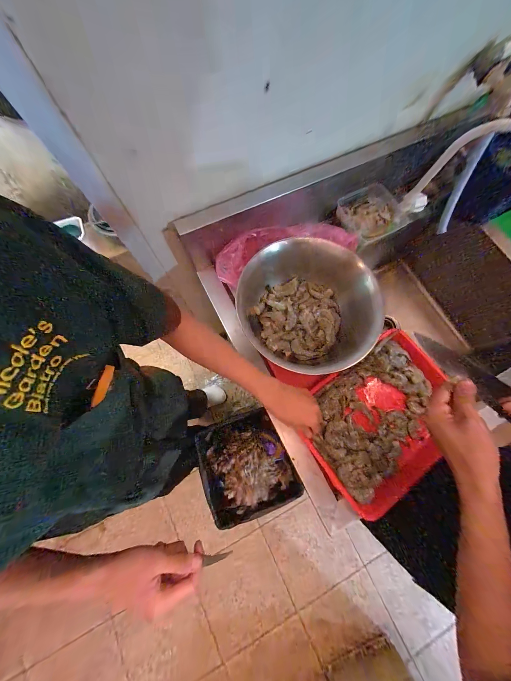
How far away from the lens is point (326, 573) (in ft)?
3.814

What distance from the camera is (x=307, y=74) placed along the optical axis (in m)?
0.347

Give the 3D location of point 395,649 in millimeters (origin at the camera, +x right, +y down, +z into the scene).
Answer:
(690, 1520, 1101)

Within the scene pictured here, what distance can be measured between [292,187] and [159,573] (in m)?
0.742

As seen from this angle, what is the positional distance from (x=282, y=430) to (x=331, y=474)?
0.132 m

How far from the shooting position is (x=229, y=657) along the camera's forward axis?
3.533ft

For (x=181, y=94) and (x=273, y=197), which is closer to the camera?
(x=181, y=94)

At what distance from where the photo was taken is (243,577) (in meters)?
1.164

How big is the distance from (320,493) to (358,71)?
2.720 feet

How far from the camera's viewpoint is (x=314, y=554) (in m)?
1.187

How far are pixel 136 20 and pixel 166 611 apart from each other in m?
1.887

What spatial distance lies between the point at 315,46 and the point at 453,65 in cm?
43.7

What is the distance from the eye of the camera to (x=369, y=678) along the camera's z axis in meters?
1.096

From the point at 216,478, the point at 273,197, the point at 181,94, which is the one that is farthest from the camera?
the point at 216,478

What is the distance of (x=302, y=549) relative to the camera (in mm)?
1196

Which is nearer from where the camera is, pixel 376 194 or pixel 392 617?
pixel 376 194

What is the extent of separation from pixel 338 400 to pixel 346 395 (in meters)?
0.025

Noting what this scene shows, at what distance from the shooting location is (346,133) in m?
0.544

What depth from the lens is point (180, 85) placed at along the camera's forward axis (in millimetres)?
287

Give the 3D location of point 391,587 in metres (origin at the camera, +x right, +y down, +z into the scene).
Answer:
(0.724, 1.315, 1.191)

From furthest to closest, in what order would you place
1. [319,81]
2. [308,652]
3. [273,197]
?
[308,652] > [273,197] > [319,81]

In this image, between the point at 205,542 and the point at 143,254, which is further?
the point at 205,542

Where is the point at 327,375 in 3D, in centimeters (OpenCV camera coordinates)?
(16.8, 8.2, 52.1)
